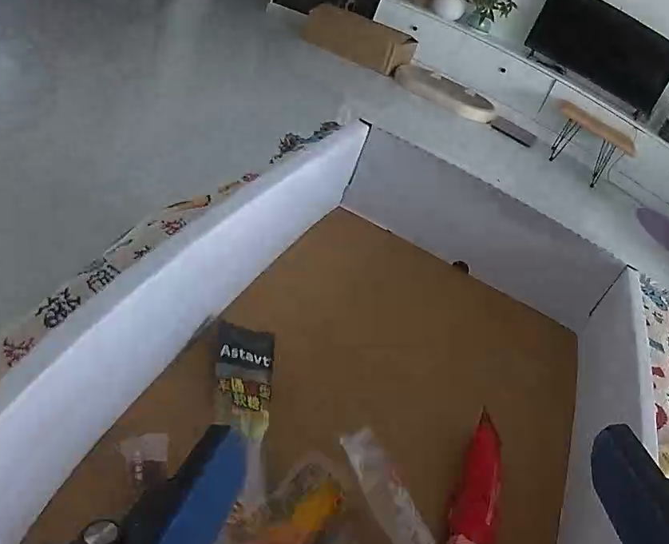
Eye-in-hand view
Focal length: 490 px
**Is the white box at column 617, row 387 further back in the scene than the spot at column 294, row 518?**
yes

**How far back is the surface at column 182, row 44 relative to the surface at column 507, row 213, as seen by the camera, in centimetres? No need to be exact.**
roughly 190 cm

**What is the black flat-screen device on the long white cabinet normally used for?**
Watching shows and videos

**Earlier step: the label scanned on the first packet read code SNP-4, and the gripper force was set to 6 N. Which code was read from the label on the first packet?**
SNP-4

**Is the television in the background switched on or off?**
The television's screen is dark, so it looks switched off.

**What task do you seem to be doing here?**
You seem to be picking up or sorting small packaged items in a shallow box.

